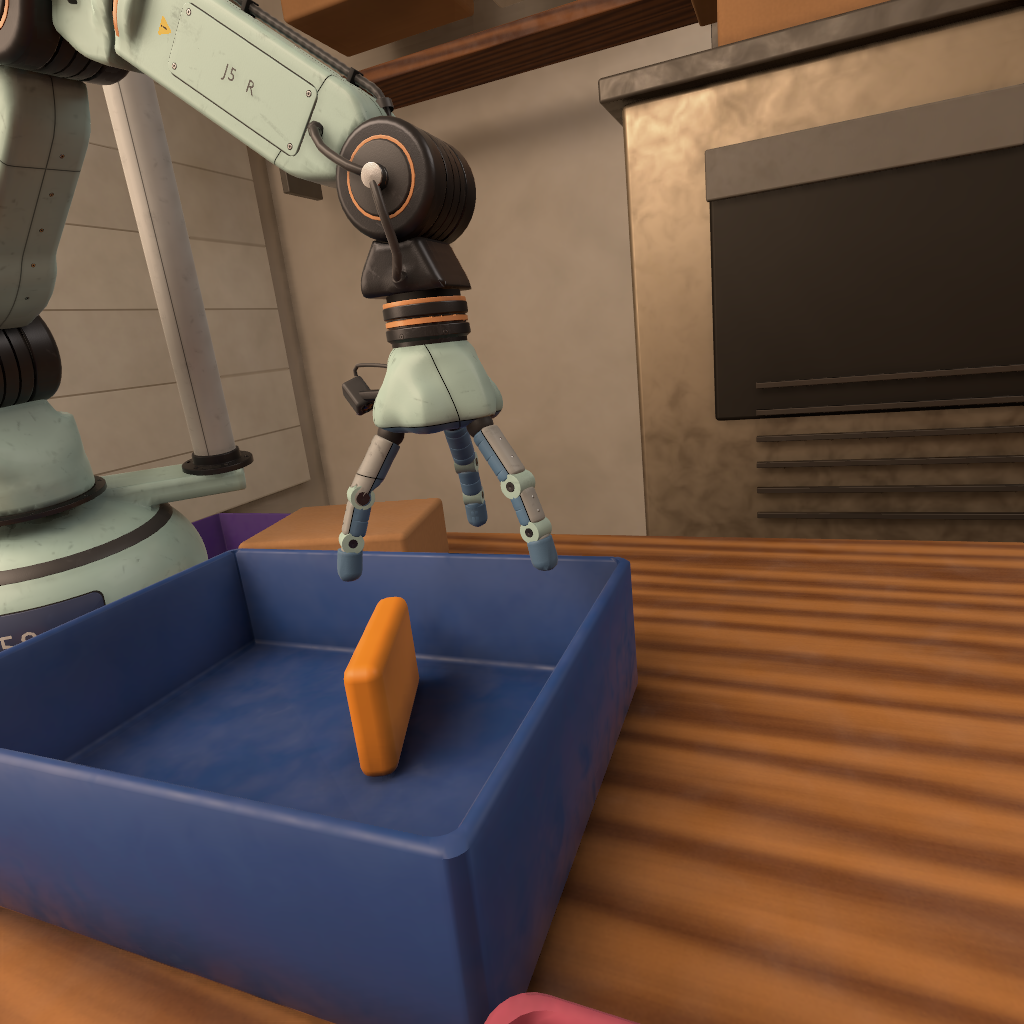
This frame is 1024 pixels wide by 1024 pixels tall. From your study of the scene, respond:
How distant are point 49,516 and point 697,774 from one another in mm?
746

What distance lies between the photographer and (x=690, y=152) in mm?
1385

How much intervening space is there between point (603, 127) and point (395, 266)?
2480 mm

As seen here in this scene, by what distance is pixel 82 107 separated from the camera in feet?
1.82

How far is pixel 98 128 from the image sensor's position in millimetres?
2303

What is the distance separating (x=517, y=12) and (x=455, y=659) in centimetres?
276.3

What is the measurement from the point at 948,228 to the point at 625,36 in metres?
1.31

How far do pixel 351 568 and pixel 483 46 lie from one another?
2125mm

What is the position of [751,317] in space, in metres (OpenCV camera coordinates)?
(0.522, -0.424, 1.417)

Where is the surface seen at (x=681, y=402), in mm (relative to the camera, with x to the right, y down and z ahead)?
(400, -259, 1537)

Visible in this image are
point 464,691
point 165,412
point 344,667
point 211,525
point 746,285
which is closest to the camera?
point 464,691

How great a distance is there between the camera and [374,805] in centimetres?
44.7

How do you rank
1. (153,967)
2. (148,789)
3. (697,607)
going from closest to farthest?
1. (148,789)
2. (153,967)
3. (697,607)

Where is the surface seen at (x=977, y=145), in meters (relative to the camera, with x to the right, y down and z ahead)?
(0.848, -0.668, 1.185)

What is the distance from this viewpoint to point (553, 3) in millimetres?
2429

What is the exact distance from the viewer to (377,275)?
43.6cm

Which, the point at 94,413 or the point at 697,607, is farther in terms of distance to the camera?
the point at 94,413

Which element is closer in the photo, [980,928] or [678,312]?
[980,928]

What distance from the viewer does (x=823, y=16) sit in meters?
1.27

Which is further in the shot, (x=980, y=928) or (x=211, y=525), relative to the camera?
(x=211, y=525)

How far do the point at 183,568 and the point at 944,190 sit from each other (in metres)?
1.47

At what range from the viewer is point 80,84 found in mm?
548

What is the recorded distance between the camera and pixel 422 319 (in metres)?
0.43
